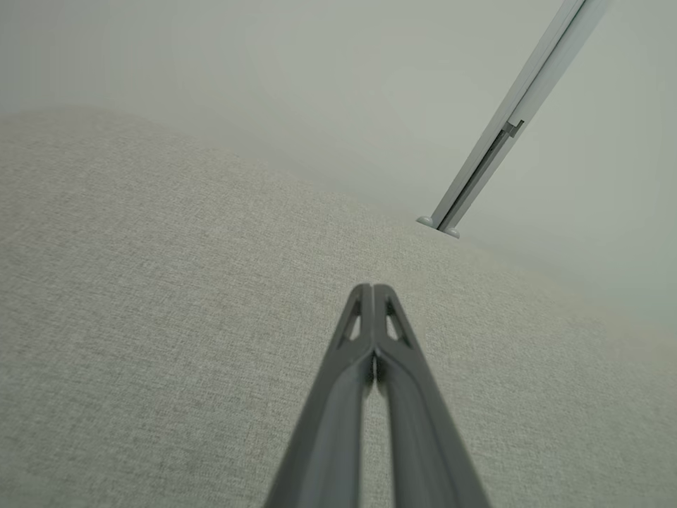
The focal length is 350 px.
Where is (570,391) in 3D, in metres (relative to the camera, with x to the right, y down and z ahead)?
(0.204, 0.122, 0.272)

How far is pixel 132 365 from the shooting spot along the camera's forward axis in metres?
0.185

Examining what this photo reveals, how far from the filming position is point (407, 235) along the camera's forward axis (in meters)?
0.401

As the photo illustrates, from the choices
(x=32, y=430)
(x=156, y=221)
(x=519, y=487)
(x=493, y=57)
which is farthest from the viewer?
(x=493, y=57)

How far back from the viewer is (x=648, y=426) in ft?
0.895

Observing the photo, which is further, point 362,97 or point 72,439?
point 362,97

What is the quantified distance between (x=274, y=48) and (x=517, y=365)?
2.159 feet

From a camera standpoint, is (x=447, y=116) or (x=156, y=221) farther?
(x=447, y=116)

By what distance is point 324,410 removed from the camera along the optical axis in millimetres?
63

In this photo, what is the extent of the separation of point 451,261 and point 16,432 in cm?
36.6

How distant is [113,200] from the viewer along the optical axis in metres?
0.278

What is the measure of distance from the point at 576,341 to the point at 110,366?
41.2cm

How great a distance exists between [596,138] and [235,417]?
2.632 feet

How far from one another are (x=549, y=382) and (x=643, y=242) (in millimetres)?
740

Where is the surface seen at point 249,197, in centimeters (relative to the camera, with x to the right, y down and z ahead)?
(-8.2, -5.4, 34.5)

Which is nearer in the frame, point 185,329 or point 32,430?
point 32,430

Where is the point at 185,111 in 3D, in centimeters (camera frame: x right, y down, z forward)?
(-30.1, -28.7, 73.9)

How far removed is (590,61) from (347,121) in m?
0.462

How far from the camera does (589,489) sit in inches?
8.12

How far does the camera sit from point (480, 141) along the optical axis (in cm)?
68.7

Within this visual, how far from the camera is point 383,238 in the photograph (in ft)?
1.222

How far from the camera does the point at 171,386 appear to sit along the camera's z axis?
0.182 meters

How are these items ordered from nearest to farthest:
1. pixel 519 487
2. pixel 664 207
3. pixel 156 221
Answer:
pixel 519 487 → pixel 156 221 → pixel 664 207
